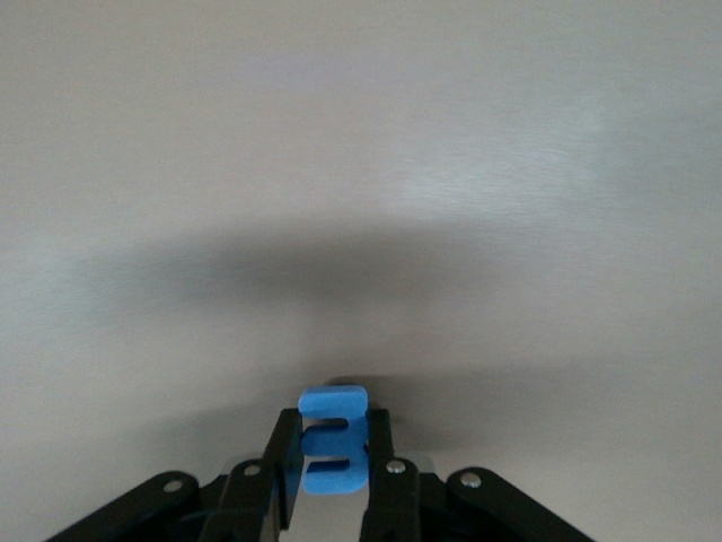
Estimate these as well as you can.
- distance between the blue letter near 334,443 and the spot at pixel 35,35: 0.182m
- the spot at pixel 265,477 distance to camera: 0.114m
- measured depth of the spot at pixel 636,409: 0.151m
